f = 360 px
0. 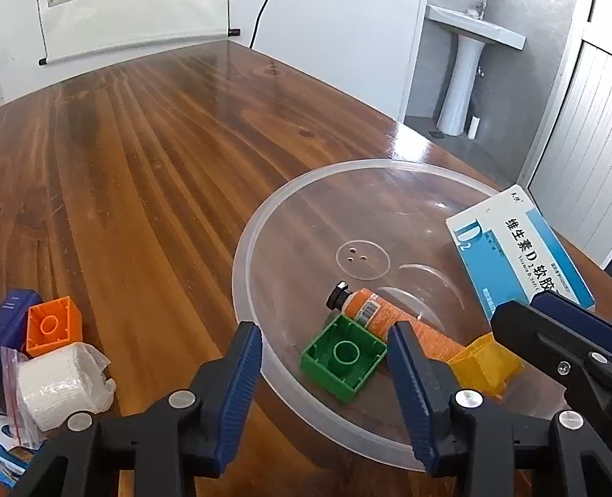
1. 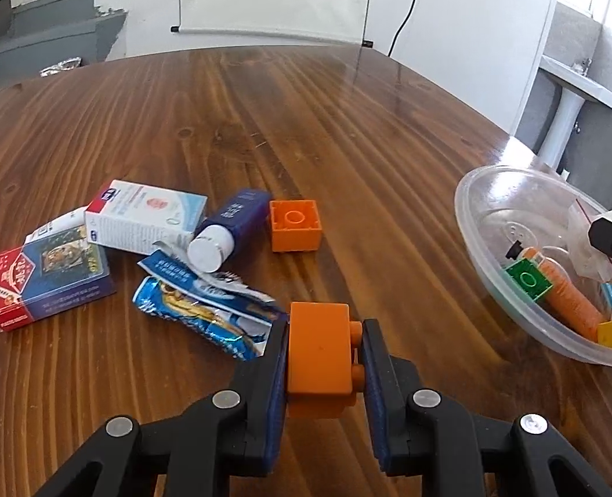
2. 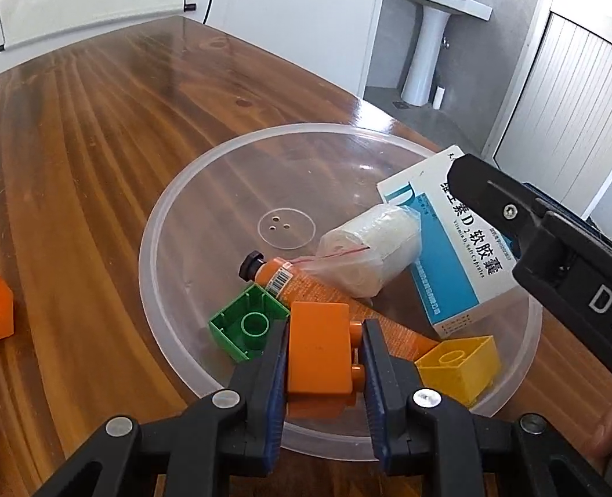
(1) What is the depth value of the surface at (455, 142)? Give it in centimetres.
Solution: 175.7 centimetres, roughly.
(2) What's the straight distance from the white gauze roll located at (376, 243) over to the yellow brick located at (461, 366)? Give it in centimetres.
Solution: Approximately 6.8 centimetres.
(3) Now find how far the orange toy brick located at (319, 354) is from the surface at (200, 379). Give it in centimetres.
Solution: Roughly 5.5 centimetres.
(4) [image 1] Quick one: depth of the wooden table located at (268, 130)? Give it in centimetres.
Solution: It's 36.5 centimetres away.
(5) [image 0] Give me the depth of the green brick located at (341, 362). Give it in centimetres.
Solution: It's roughly 16.1 centimetres from the lens.
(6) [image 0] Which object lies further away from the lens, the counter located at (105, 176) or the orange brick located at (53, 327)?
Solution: The counter lies farther out.
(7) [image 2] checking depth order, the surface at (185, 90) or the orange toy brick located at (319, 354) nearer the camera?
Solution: Should be the orange toy brick located at (319, 354).
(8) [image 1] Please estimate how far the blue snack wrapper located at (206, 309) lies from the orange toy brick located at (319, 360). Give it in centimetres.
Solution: I'd say 9.2 centimetres.
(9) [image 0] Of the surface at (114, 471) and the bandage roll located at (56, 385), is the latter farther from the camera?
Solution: Yes.
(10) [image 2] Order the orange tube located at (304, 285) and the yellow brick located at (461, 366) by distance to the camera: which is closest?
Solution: the yellow brick
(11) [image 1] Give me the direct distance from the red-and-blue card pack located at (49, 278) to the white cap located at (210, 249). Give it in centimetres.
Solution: Around 11.0 centimetres.
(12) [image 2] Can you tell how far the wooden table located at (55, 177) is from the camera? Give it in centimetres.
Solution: 24.1 centimetres or so.
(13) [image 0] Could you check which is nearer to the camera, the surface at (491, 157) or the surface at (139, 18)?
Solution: It's the surface at (139, 18).
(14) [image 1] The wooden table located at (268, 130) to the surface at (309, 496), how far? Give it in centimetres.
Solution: About 33.4 centimetres apart.
